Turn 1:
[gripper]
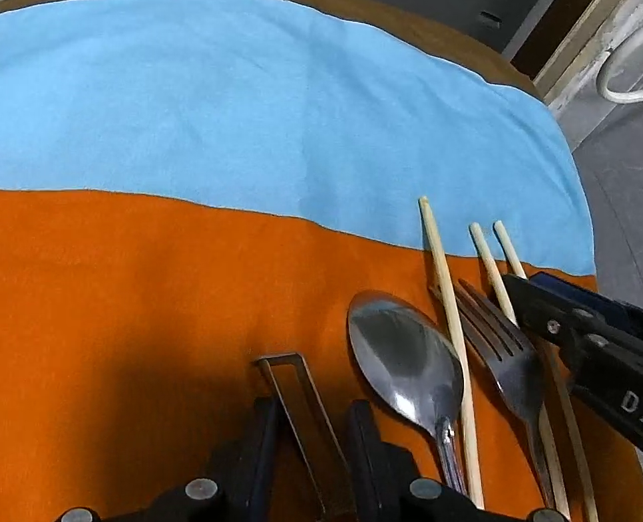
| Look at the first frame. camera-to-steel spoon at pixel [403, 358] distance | 13 cm |
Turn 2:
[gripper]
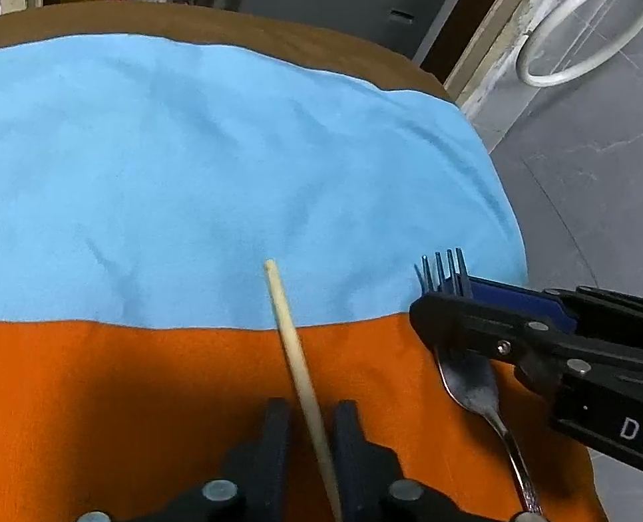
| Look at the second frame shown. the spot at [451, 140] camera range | 22 cm |
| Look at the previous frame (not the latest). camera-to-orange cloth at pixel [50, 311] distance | 10 cm |
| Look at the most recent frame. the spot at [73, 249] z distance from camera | 11 cm |
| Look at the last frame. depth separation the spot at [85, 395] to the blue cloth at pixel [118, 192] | 3 cm |
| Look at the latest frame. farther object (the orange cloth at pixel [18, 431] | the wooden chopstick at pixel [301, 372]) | The wooden chopstick |
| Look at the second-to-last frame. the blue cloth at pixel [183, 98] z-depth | 15 cm |
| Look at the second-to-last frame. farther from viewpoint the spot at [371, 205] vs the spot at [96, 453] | The spot at [371, 205] |
